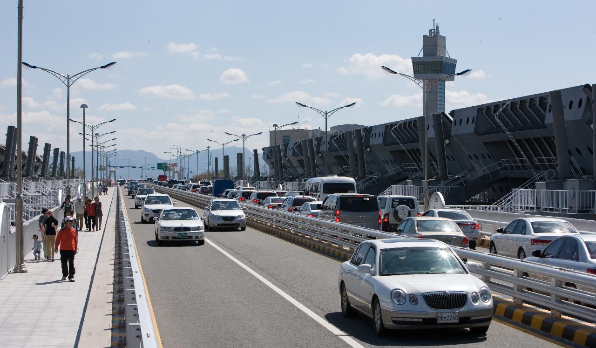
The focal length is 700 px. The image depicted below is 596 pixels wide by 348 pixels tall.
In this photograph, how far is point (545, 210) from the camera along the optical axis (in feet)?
132

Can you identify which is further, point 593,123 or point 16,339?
point 593,123

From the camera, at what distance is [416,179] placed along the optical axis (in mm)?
72938

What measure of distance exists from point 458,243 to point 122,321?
11.9 metres

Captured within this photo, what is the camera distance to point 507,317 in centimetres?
1155

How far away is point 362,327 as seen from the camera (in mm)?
10891

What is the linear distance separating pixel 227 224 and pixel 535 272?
75.8 ft

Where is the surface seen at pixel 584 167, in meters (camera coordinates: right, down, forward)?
(19.18, -0.47, 47.09)

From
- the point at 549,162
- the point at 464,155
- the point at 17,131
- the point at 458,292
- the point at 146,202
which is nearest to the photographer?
the point at 458,292

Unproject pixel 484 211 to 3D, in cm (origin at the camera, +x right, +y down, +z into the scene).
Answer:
(896, 178, 3366)

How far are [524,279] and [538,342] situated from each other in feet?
6.86

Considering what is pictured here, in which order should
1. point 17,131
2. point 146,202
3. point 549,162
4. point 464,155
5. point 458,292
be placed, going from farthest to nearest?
point 464,155 > point 549,162 > point 146,202 > point 17,131 > point 458,292

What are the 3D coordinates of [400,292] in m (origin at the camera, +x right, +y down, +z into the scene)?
(1.40, 1.63, 9.64)

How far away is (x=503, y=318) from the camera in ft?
37.7

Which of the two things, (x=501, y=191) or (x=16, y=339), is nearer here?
(x=16, y=339)

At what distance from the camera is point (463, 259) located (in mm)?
17547

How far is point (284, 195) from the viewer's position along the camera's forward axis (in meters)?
48.6

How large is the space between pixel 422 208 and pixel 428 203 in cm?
918

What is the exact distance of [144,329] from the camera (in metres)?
6.83

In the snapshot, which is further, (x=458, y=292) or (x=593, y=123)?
(x=593, y=123)

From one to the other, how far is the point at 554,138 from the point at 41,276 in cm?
3959

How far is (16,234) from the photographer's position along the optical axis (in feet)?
62.2

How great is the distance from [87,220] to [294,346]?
25.5 m
